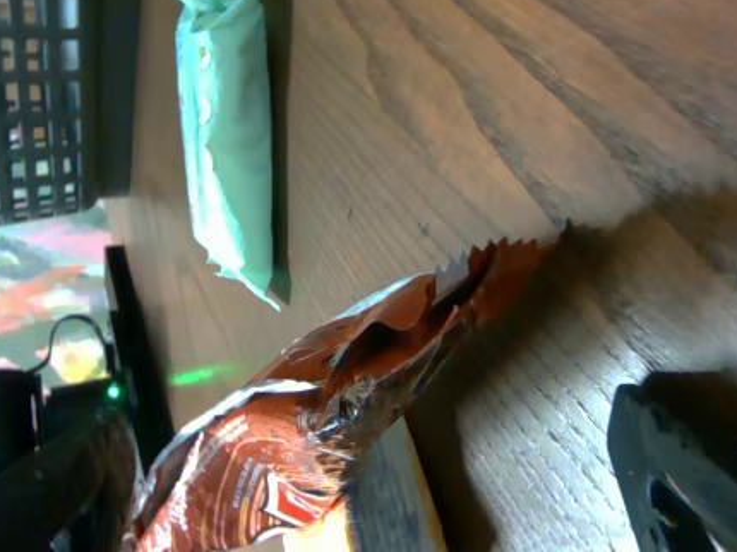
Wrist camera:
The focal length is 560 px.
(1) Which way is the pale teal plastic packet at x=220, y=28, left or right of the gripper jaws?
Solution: Left
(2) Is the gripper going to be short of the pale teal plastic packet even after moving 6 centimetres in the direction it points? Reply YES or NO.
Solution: YES
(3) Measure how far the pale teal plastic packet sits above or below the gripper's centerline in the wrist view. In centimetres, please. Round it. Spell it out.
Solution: Six centimetres up
